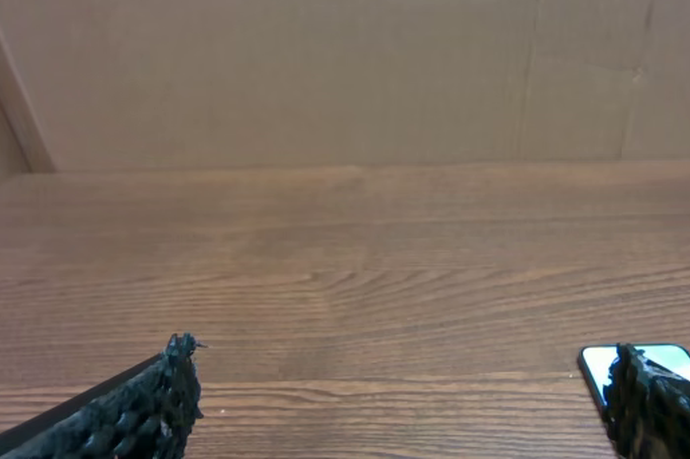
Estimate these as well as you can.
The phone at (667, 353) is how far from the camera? 0.303 metres
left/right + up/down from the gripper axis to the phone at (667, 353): 0.182 metres right; 0.146 metres down
